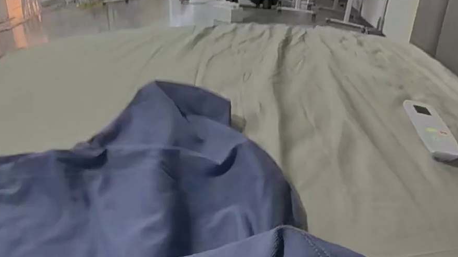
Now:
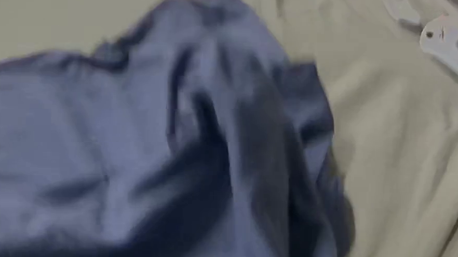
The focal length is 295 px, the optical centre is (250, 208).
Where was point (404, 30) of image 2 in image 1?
[438, 165]
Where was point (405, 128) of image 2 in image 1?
out of view
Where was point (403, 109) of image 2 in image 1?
out of view
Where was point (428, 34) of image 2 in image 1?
out of view
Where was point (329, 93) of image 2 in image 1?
out of view
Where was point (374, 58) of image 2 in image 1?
[415, 254]
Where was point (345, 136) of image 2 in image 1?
out of view
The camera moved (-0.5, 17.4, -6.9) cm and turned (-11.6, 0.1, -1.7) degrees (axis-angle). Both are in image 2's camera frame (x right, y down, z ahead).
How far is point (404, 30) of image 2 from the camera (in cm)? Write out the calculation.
Same point in image 1: (438, 165)
Lens distortion: too large to triangulate
Depth by eye ≈ 36.5 cm
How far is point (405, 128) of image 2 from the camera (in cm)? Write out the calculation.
Same point in image 1: out of view, so can't triangulate
Depth by eye ≈ 24.1 cm
